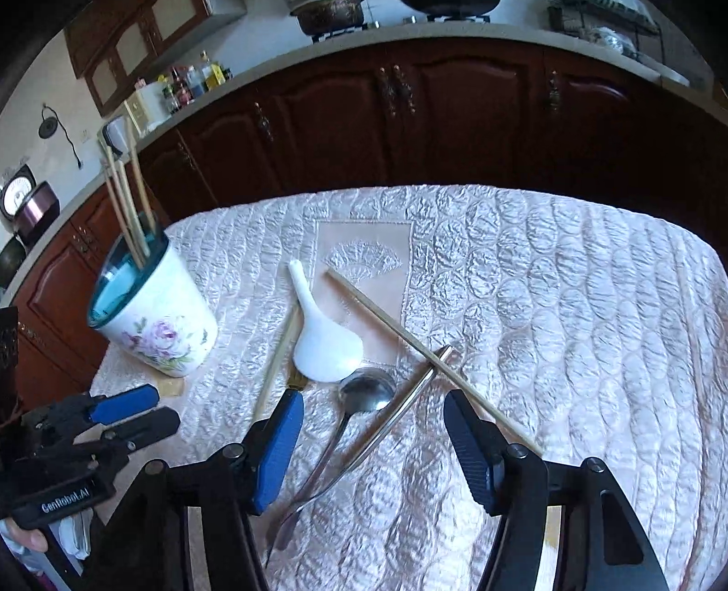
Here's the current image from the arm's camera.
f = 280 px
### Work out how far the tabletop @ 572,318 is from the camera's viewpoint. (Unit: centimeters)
Around 19.0cm.

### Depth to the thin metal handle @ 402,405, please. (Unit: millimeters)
Looks like 188mm.

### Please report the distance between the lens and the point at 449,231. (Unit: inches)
Roughly 9.8in from the viewpoint.

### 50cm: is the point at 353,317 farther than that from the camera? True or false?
false

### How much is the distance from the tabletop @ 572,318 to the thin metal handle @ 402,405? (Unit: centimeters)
Straight line: 15.7cm.

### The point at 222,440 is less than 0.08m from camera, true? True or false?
false

